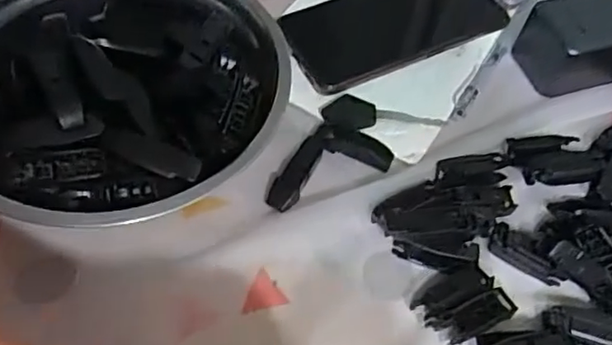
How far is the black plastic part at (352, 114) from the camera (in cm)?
41.6
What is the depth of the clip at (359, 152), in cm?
40.6
